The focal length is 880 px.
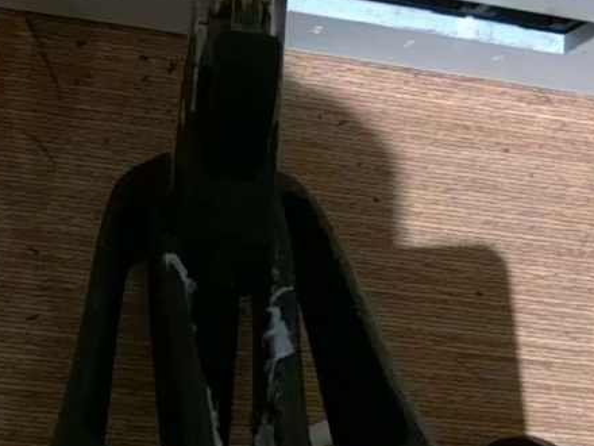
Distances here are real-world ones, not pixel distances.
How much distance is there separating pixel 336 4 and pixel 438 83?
32 mm

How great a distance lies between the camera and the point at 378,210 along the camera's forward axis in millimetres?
141

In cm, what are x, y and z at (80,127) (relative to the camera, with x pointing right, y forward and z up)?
(-3.3, 13.0, 1.4)

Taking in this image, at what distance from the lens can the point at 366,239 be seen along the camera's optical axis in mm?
140

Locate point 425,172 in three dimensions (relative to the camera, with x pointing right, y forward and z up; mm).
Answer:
(19, 144, 8)

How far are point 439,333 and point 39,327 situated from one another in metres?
0.062

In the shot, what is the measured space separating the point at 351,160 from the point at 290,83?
1.5cm

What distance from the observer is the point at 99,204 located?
12.9cm

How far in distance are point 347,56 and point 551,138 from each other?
37 millimetres

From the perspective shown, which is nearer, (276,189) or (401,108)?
(276,189)

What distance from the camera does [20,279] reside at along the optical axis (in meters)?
0.124

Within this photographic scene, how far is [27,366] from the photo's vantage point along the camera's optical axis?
4.85 inches

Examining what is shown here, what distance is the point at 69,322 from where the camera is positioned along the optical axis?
125mm

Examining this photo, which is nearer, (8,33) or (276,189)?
(276,189)

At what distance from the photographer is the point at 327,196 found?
0.456 feet

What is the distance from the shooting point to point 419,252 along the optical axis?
0.142 meters

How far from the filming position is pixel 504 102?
150mm

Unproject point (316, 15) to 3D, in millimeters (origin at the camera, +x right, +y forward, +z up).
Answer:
(2, 121, 28)

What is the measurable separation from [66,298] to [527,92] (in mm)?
82
